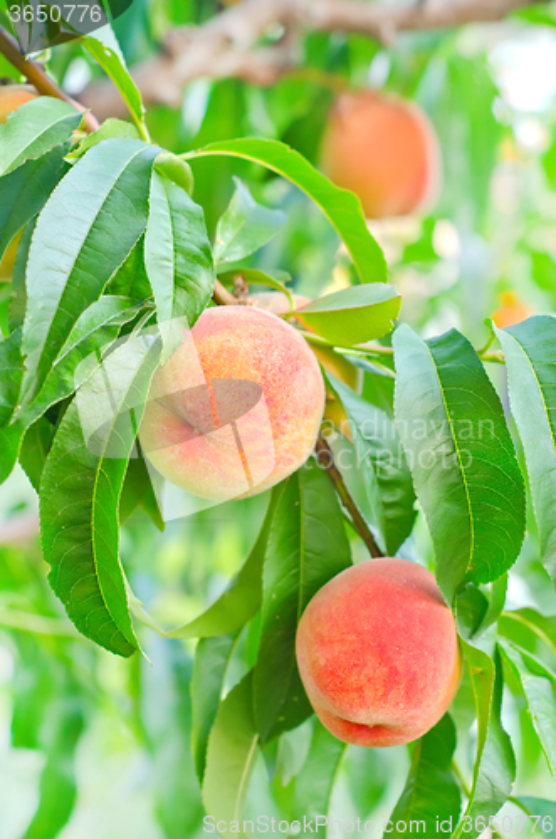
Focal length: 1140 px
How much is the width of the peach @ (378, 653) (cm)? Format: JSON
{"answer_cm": 6.3}
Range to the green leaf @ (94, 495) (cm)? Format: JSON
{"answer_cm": 40.1}
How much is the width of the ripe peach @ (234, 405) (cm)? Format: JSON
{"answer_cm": 7.3}
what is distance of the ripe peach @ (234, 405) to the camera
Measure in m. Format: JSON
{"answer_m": 0.423}
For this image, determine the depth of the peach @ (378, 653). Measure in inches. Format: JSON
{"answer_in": 17.4}
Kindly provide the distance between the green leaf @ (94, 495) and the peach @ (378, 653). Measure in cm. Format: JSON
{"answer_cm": 12.9}
